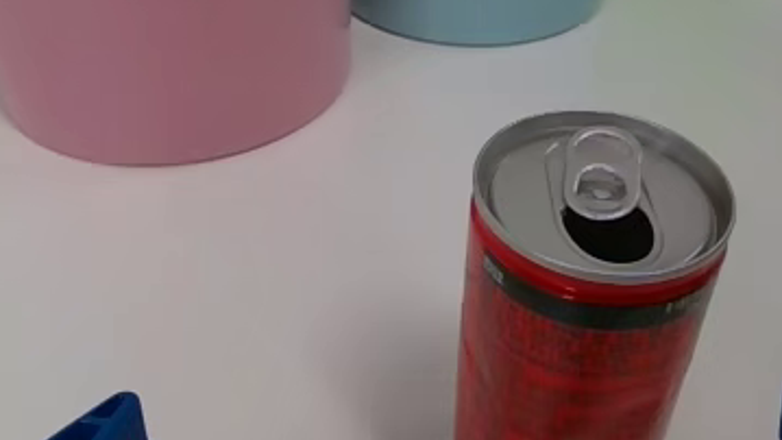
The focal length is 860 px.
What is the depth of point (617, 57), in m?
0.417
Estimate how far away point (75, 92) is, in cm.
31.3
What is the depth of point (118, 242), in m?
0.300
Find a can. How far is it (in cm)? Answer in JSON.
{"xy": [593, 336], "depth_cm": 16.2}
